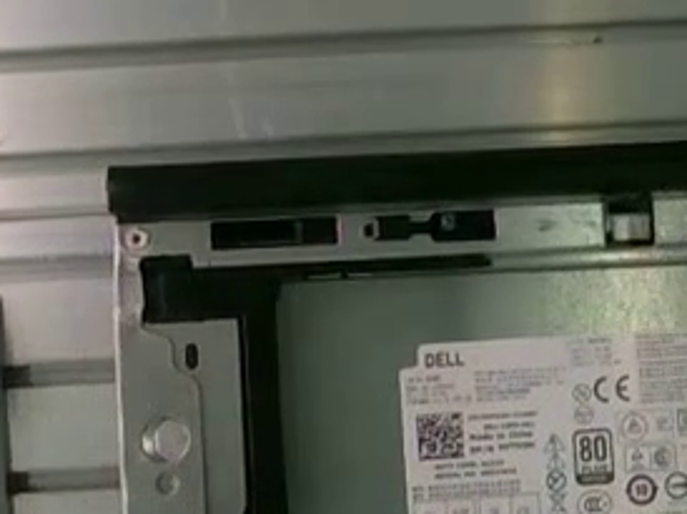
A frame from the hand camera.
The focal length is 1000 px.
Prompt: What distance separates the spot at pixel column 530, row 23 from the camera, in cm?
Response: 39.5 centimeters

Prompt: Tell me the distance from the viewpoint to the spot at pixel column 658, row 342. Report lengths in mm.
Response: 231 millimeters

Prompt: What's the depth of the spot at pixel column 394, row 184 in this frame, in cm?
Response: 21.1 centimeters

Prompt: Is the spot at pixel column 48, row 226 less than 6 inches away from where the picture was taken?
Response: no

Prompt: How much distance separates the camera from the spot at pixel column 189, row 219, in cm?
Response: 20.6 centimeters

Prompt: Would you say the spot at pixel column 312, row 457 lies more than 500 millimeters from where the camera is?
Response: no

